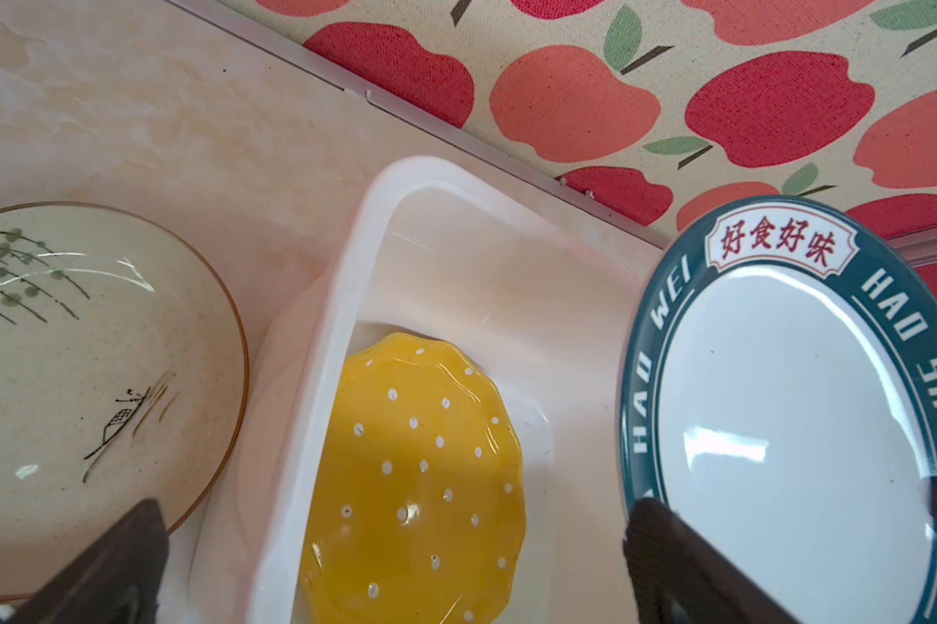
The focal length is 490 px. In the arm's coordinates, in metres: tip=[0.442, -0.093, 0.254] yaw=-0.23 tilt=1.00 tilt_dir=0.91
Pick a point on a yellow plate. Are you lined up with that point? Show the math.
Yellow plate: pixel (417, 515)
Going straight down, the gripper lands at: (286, 499)
Gap right in the picture: about 0.137 m
Gap up in the picture: about -0.020 m
Picture right, in the arm's axes = (cos(yaw), sin(yaw)) = (cos(-0.23), sin(-0.23)) = (0.974, -0.228)
Picture up, in the arm's axes = (-sin(yaw), cos(yaw)) = (0.228, 0.974)
Move = gap right * picture right + gap up * picture up = 0.137 * (0.974, -0.228) + (-0.020) * (0.228, 0.974) = (0.129, -0.051) m
New position = tip + move = (0.442, -0.093) + (0.129, -0.051) = (0.571, -0.144) m
Length of the move = sqrt(0.129^2 + (-0.051)^2) = 0.139 m
Lined up (within 0.02 m)? 0.139 >= 0.02, so no
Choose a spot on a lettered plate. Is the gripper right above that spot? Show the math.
Lettered plate: pixel (802, 389)
Going straight down, the gripper lands at: (286, 499)
Gap right in the picture: about 0.197 m
Gap up in the picture: about 0.036 m
Picture right, in the arm's axes = (cos(yaw), sin(yaw)) = (cos(-0.23), sin(-0.23)) = (0.974, -0.228)
Picture up, in the arm's axes = (-sin(yaw), cos(yaw)) = (0.228, 0.974)
Move = gap right * picture right + gap up * picture up = 0.197 * (0.974, -0.228) + 0.036 * (0.228, 0.974) = (0.200, -0.010) m
New position = tip + move = (0.442, -0.093) + (0.200, -0.010) = (0.642, -0.103) m
Length of the move = sqrt(0.200^2 + (-0.010)^2) = 0.200 m
Lined up (within 0.02 m)? 0.200 >= 0.02, so no
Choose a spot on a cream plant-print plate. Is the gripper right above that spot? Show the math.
Cream plant-print plate: pixel (30, 374)
Going straight down, the gripper lands at: (286, 499)
Gap right in the picture: about -0.081 m
Gap up in the picture: about 0.050 m
Picture right, in the arm's axes = (cos(yaw), sin(yaw)) = (cos(-0.23), sin(-0.23)) = (0.974, -0.228)
Picture up, in the arm's axes = (-sin(yaw), cos(yaw)) = (0.228, 0.974)
Move = gap right * picture right + gap up * picture up = -0.081 * (0.974, -0.228) + 0.050 * (0.228, 0.974) = (-0.067, 0.067) m
New position = tip + move = (0.442, -0.093) + (-0.067, 0.067) = (0.375, -0.026) m
Length of the move = sqrt((-0.067)^2 + 0.067^2) = 0.095 m
Lined up (within 0.02 m)? 0.095 >= 0.02, so no
